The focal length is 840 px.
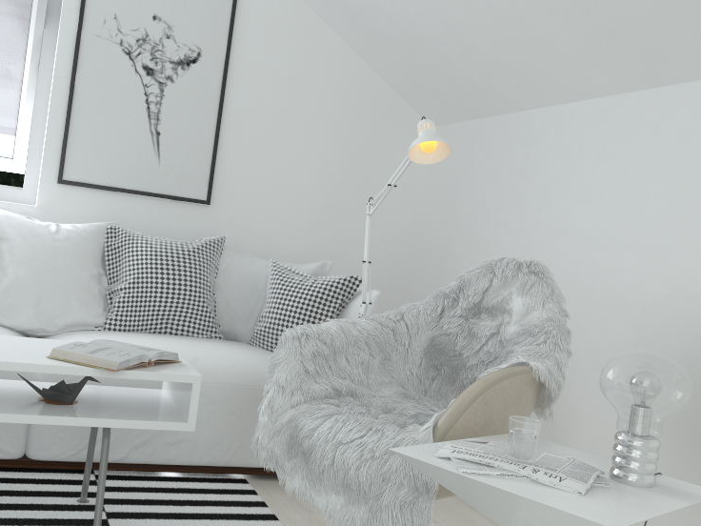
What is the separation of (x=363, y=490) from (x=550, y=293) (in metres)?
0.90

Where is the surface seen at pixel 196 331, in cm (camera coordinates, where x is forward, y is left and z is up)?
(354, 65, -29)

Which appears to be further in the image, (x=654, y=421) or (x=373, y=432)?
(x=373, y=432)

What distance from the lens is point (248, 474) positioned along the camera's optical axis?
3.21 metres

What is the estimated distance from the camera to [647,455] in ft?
5.81

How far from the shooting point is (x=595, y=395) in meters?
3.09

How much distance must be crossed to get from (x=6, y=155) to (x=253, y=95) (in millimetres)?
1308

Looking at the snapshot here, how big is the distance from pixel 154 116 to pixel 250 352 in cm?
134

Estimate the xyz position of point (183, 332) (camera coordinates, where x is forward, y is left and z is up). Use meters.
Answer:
(3.51, 0.70, -0.29)

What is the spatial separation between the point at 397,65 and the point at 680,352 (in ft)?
6.82

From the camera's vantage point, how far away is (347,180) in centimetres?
440

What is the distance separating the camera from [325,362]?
8.25 feet

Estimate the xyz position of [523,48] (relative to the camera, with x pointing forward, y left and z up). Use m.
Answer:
(3.31, -0.67, 0.84)

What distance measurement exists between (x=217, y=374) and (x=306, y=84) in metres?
1.77

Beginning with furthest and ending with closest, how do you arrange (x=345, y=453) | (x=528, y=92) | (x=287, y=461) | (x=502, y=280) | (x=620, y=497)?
1. (x=528, y=92)
2. (x=502, y=280)
3. (x=287, y=461)
4. (x=345, y=453)
5. (x=620, y=497)

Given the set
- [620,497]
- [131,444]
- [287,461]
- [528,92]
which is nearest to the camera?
[620,497]

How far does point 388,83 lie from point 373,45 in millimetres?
322

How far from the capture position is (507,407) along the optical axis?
7.23 ft

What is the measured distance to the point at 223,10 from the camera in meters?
4.09

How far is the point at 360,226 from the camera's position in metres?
4.44

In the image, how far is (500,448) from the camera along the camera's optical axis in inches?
73.7

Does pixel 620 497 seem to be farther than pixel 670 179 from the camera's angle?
No
